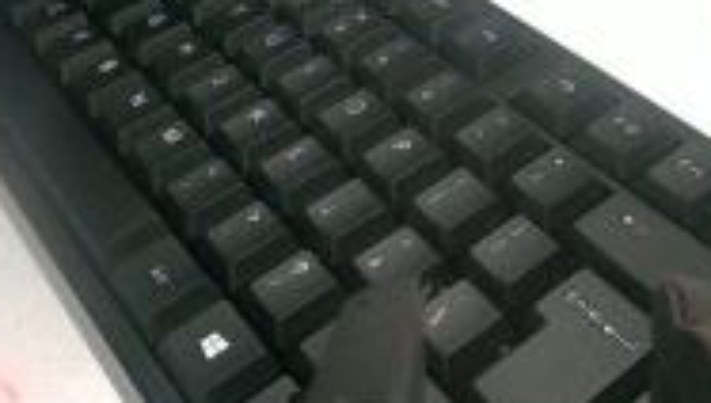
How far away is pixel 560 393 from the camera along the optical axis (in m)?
0.14

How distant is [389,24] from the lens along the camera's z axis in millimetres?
229

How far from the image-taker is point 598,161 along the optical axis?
0.18m

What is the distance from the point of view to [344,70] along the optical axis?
219 millimetres

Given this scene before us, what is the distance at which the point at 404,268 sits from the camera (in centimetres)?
16.2

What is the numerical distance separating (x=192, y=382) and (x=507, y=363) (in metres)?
0.06

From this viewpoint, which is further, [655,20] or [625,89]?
[655,20]

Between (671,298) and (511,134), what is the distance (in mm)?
94

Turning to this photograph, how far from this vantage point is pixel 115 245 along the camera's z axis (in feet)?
0.61

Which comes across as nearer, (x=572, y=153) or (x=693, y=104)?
(x=572, y=153)

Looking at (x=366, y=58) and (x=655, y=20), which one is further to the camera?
(x=655, y=20)

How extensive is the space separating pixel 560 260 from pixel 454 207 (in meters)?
0.03

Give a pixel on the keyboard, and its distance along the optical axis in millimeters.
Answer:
(290, 131), 200 millimeters

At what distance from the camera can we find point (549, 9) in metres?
0.25

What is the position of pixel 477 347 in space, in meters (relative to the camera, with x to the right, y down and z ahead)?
(0.022, 0.027, 0.149)

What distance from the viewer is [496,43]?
0.682ft

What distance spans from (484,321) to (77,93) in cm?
13.3

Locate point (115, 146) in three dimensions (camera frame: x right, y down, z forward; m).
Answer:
(-0.057, -0.013, 0.213)
